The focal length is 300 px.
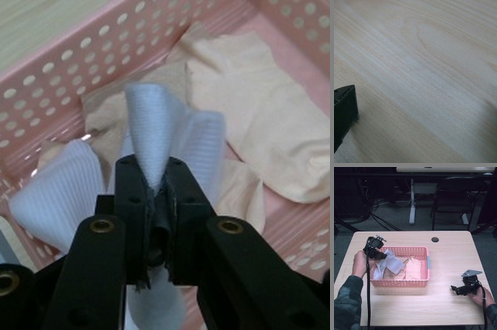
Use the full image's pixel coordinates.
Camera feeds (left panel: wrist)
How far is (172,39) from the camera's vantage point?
266mm

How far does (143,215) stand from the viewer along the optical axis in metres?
0.083

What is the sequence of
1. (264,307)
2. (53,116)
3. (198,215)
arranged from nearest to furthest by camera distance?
(264,307)
(198,215)
(53,116)

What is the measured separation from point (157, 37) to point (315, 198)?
178 mm

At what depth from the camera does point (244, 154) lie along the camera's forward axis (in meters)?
0.253

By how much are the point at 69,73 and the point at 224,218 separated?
17.3 centimetres

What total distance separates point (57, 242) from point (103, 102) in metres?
0.114

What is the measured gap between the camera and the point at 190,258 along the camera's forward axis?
84 millimetres

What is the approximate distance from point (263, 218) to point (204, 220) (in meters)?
0.166

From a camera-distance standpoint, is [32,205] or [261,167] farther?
[261,167]

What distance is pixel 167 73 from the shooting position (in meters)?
0.243

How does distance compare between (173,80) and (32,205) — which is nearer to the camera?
(32,205)

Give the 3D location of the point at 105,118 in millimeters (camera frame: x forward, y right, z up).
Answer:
(232, -47, 36)

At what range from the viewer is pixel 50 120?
0.239 m

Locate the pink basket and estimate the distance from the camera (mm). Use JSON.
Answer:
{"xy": [2, 96], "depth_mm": 179}

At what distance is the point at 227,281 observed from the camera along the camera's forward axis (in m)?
0.064

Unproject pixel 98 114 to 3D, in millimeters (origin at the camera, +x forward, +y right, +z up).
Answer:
(233, -53, 40)

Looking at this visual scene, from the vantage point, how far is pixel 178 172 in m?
0.110

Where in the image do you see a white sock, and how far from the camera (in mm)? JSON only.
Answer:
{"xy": [147, 129], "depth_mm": 112}
